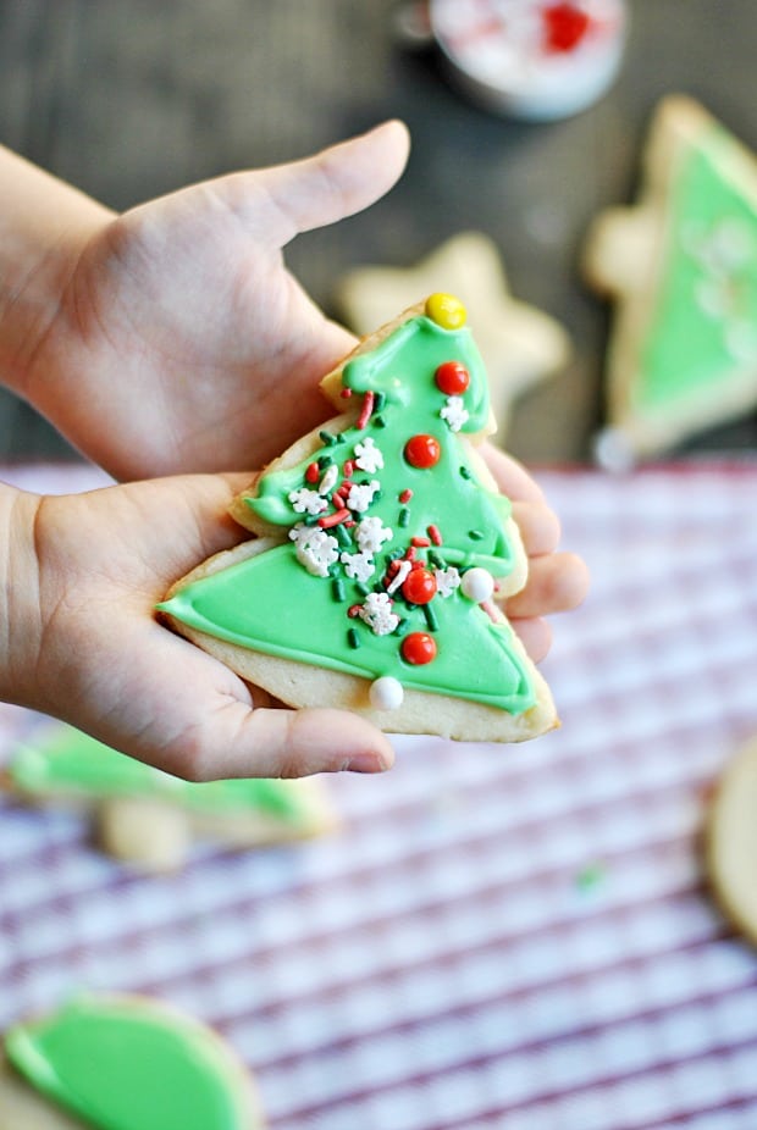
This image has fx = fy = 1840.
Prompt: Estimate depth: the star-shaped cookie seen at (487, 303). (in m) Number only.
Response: 0.530

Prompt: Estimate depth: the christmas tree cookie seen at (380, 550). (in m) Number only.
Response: 0.349

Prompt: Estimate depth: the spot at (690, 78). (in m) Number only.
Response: 0.585

